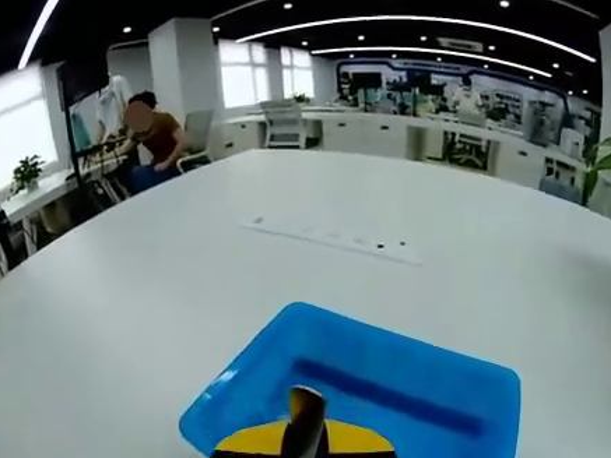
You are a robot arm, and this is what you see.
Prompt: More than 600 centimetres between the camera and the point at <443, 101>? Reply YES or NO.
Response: NO

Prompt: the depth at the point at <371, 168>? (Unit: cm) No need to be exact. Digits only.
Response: 76

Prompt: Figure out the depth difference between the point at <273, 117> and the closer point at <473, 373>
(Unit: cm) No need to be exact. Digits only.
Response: 267

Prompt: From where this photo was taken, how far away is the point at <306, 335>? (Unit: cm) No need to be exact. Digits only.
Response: 20

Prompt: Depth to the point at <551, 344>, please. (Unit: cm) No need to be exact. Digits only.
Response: 20

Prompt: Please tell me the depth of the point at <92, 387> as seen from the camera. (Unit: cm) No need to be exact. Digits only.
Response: 19

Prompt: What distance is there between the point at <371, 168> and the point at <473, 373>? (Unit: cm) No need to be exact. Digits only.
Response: 66

